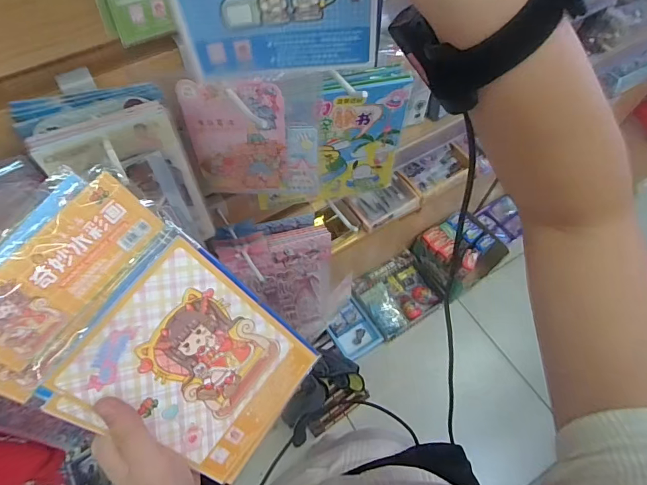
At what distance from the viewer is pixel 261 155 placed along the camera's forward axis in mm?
427

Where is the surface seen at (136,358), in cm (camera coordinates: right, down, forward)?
(-11.4, 7.0, 24.2)

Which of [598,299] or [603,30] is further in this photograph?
[603,30]

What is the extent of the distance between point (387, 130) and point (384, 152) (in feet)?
0.135

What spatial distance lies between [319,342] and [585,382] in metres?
1.165

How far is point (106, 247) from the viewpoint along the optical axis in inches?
8.91

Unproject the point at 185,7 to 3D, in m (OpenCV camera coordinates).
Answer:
(-0.075, -0.128, 0.218)

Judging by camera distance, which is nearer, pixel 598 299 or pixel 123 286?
pixel 123 286

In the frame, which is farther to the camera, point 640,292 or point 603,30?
point 603,30

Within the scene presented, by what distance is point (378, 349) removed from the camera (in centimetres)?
155.0

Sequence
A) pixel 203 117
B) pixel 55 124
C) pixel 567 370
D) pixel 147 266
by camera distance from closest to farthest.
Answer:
pixel 147 266 < pixel 567 370 < pixel 55 124 < pixel 203 117

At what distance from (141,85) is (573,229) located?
350 millimetres

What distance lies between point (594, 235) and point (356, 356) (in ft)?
4.500

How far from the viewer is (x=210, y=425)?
27.6 cm

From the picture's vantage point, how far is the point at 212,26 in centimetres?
22.6

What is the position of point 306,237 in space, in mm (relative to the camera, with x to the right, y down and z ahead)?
(-26, -7, 583)

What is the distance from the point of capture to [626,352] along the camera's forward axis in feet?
0.800

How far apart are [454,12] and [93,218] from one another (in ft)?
0.676

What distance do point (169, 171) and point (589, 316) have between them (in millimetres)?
342

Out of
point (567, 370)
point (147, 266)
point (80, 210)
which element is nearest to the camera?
point (80, 210)

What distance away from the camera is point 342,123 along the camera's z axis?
452mm

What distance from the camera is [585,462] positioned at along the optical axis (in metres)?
0.229

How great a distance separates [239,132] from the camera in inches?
15.69
